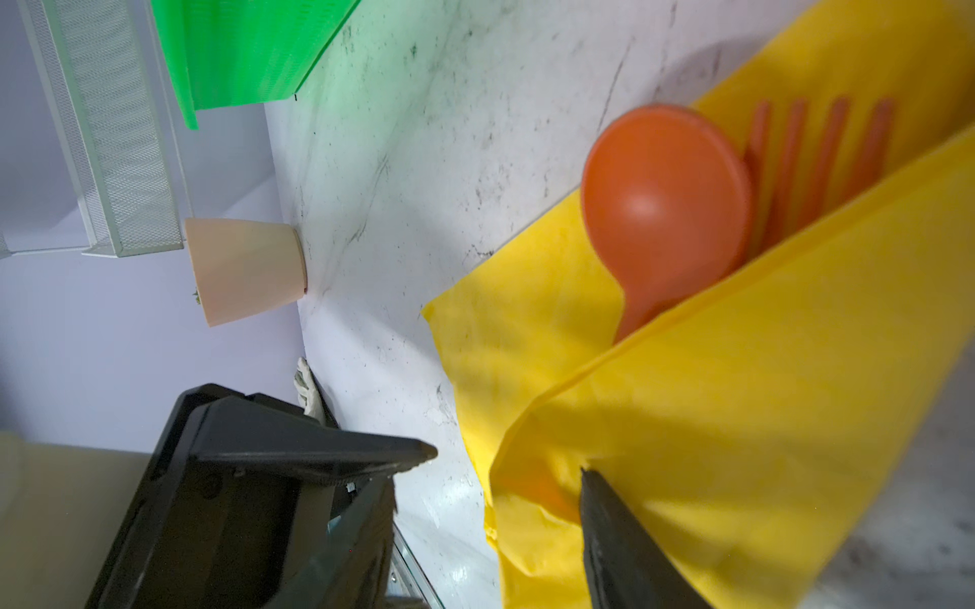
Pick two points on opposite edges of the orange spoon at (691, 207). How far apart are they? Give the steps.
Real size ≈ 3.8 cm
Edges: (588, 235), (751, 191)
Size in pixels = sqrt((751 - 588)^2 + (235 - 191)^2) = 169 px
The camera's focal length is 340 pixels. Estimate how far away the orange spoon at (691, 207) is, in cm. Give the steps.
Distance from the camera = focal length * real size / size in pixels = 340 * 3.8 / 169 = 7.6 cm
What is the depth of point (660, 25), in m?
0.082
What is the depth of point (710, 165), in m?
0.066
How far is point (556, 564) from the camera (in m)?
0.113
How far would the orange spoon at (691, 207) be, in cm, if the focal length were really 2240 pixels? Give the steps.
Distance from the camera = focal length * real size / size in pixels = 2240 * 3.8 / 169 = 50.4 cm
